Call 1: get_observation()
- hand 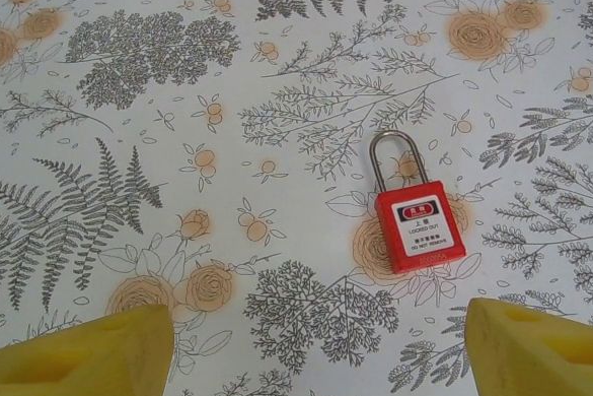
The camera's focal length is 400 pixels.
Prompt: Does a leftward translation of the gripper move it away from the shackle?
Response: Yes

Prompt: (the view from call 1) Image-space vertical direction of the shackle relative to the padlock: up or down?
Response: Up

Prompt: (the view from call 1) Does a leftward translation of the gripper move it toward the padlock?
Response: No

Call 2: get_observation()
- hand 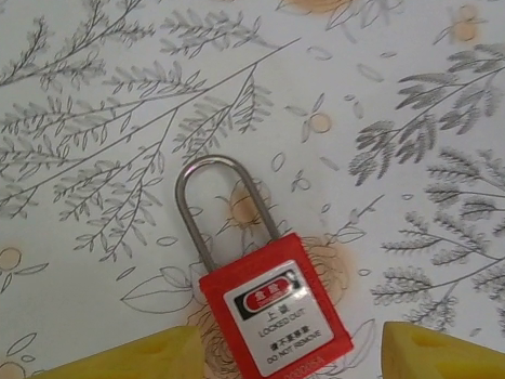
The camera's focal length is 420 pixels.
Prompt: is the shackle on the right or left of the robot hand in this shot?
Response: Left

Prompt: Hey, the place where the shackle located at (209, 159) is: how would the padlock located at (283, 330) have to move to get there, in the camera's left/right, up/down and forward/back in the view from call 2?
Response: Left: 28 mm, up: 59 mm, forward: 21 mm

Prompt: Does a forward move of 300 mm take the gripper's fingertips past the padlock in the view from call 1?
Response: Yes

